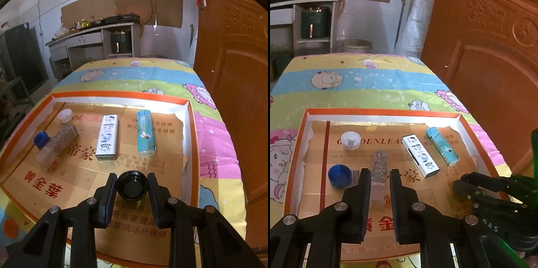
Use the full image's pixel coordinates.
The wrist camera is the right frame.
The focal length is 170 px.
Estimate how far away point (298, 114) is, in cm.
30.3
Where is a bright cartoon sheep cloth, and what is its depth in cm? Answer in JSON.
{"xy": [357, 82], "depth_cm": 41.9}
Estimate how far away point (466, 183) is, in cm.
19.8
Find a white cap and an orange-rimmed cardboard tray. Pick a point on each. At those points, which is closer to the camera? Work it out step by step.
White cap: at (351, 140), depth ≈ 25.6 cm
Orange-rimmed cardboard tray: at (384, 112), depth ≈ 29.7 cm
Comparison: 25.6 < 29.7
Answer: white cap
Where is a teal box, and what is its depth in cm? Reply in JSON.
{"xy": [443, 145], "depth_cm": 27.7}
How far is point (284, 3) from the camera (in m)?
0.843
